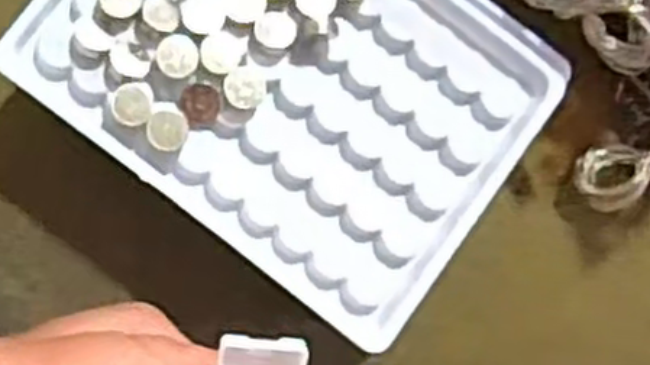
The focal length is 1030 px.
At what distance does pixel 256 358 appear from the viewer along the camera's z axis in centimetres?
22.9

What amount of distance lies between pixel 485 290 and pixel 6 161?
147mm

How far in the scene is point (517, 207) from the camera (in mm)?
325

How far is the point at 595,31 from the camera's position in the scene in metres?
0.289

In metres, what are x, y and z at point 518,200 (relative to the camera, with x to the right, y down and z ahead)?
(0.058, 0.005, 0.325)

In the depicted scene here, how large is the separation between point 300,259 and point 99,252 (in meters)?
0.062

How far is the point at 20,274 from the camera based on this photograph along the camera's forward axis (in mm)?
295

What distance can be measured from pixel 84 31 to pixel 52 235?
0.215 ft

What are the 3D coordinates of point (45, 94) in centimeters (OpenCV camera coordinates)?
(-7.4, -2.3, 26.6)

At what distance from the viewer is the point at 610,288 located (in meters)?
0.331

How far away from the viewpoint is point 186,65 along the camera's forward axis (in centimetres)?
26.9

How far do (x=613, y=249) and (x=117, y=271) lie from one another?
15.2cm

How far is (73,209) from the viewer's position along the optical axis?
0.299 m

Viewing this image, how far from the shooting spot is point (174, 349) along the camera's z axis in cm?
23.0

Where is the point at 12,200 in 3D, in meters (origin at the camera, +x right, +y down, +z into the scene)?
(-0.092, 0.006, 0.296)

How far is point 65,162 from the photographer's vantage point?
29.9cm

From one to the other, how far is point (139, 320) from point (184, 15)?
0.081 metres

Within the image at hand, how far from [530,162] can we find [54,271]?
14.8 cm
